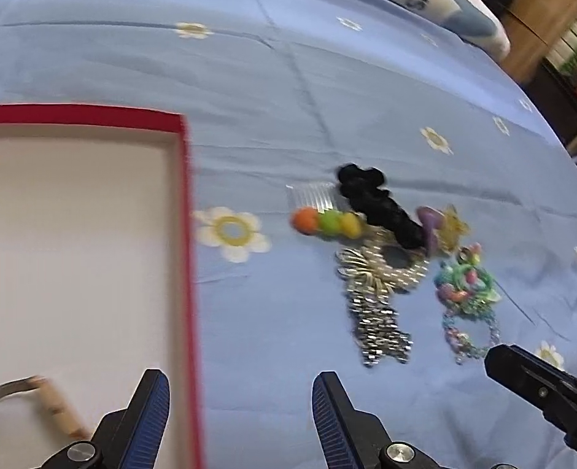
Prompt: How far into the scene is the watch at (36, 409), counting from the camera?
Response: ~13.5cm

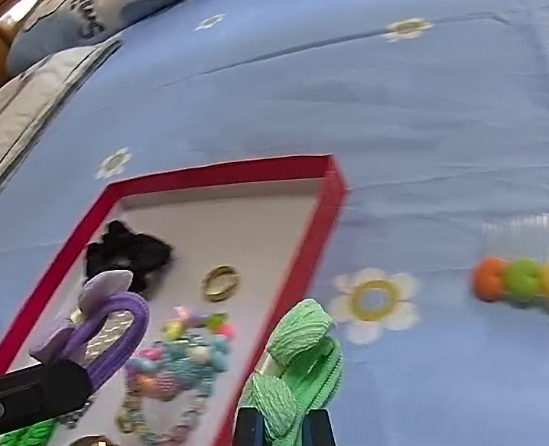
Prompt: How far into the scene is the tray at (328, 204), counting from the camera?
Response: ~26.9cm

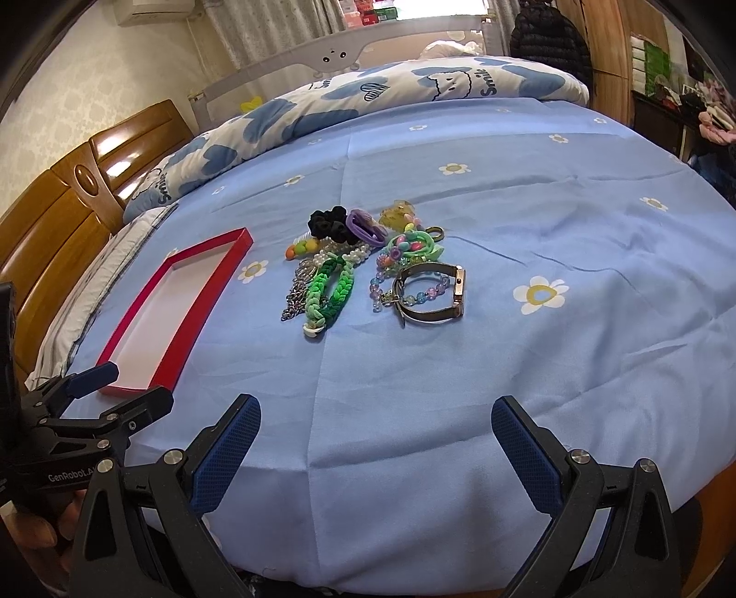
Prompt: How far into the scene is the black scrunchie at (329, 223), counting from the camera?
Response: ~30.0cm

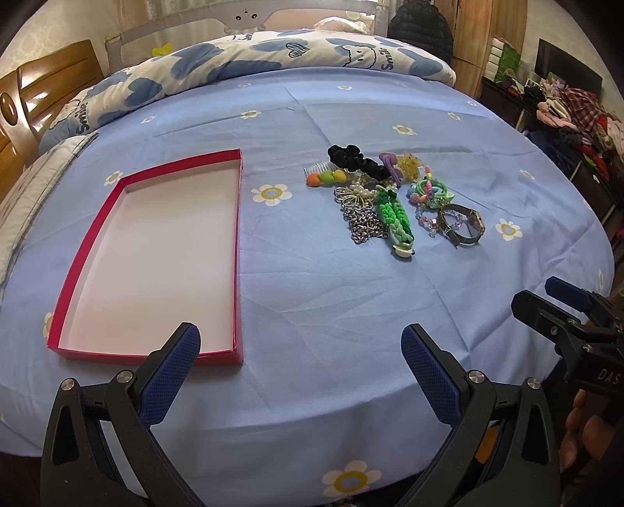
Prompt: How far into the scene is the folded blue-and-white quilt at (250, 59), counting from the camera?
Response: ~63.4cm

